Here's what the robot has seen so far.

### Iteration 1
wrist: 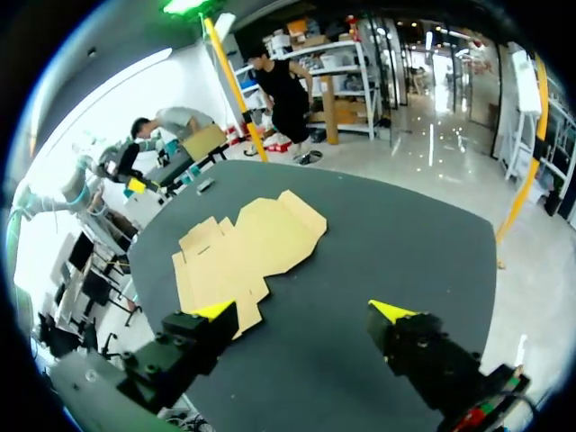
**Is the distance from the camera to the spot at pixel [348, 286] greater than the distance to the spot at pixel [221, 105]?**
No.


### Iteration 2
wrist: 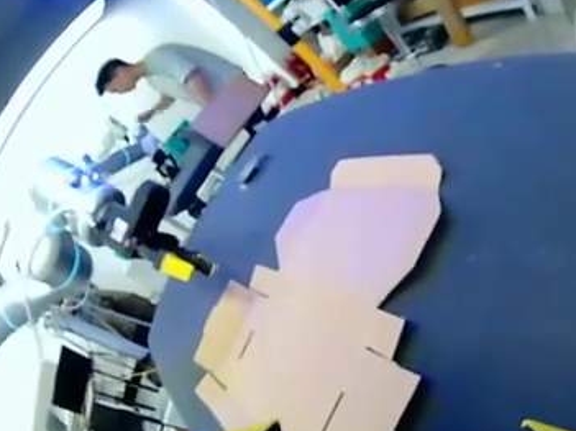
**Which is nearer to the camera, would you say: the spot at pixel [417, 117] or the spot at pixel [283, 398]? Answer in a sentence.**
Pretty sure it's the spot at pixel [283, 398].

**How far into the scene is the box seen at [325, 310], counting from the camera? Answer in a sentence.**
It's about 0.359 m away.

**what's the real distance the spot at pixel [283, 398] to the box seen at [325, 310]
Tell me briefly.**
Around 0.109 m, point to point.

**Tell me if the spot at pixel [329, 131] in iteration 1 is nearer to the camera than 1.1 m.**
No.

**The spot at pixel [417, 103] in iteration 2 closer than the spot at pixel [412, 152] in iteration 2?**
No.

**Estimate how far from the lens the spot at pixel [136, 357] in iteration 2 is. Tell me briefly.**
1.824 m from the camera.

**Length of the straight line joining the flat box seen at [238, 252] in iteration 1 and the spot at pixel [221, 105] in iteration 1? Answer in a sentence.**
The distance is about 3.632 m.

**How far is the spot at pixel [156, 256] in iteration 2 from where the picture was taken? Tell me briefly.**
Depth: 0.472 m.

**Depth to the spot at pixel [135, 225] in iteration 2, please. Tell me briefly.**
About 0.460 m from the camera.

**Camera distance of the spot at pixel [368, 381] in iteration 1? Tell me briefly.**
Around 0.199 m.

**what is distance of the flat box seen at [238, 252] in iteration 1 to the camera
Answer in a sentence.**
I'd estimate 0.428 m.

